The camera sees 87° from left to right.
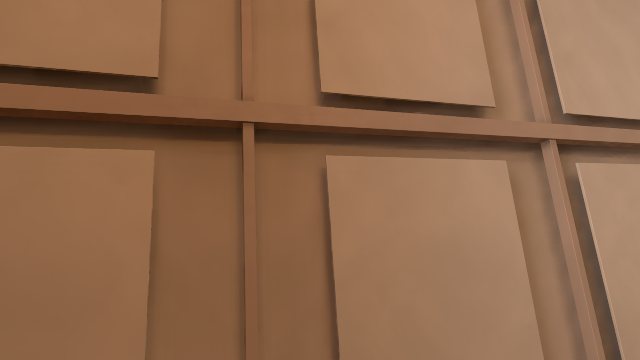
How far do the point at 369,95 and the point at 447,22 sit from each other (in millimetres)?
475

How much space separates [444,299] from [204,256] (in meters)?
0.687

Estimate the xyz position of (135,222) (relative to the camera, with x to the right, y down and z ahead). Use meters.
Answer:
(-0.433, 0.100, 0.794)

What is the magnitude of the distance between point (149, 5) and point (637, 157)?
198.2 centimetres

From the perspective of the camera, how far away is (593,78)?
1419 millimetres

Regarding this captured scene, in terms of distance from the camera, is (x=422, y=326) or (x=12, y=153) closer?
(x=12, y=153)

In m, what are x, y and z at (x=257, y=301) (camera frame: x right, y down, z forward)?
(-0.151, 0.294, 0.819)

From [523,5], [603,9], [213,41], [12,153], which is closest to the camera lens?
[12,153]

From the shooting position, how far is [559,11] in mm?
1457

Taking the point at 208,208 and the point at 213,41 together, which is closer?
the point at 208,208

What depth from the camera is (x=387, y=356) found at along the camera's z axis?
2.939 ft

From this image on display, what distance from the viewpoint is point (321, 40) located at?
106.4 cm

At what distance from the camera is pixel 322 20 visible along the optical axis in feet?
3.552

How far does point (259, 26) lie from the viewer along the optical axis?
1085 millimetres

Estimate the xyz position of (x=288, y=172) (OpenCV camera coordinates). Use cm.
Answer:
(-9.3, -2.2, 100.1)

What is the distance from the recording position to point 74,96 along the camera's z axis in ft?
2.608

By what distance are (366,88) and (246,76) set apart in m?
0.375

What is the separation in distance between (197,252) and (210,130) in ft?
1.114

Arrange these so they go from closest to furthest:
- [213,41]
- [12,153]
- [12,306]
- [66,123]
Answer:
[12,306] → [12,153] → [66,123] → [213,41]

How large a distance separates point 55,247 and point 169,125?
39.0 centimetres

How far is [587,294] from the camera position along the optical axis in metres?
1.124

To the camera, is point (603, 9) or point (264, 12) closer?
point (264, 12)

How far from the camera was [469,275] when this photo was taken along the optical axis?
1.026 metres
